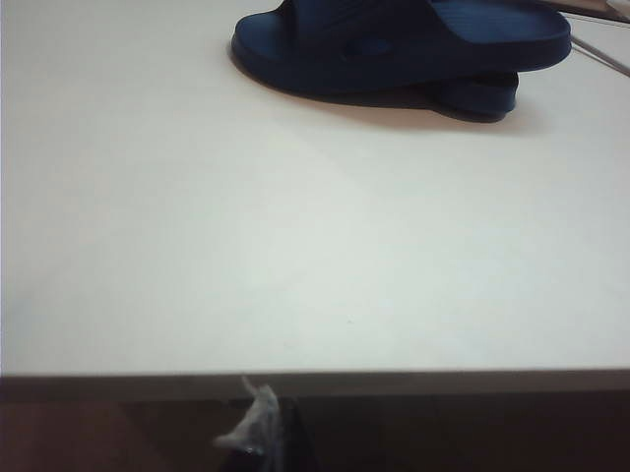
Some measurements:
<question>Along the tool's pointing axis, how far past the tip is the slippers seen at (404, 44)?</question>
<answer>0.304 m forward.</answer>
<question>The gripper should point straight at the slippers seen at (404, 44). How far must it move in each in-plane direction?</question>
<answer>Shift 0.067 m right and 0.042 m up.</answer>
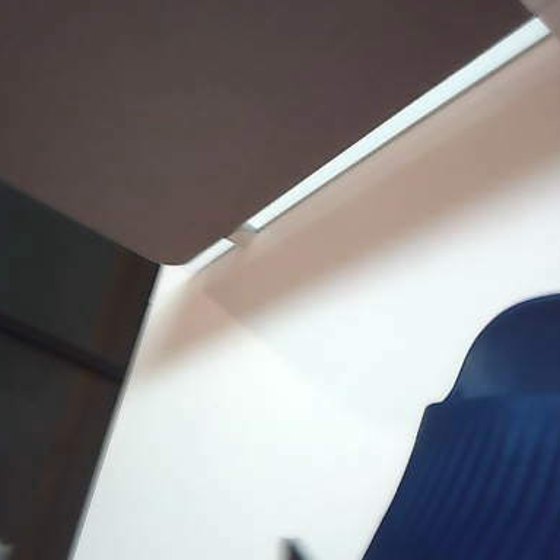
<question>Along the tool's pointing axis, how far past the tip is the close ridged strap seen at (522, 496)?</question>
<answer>0.063 m forward.</answer>
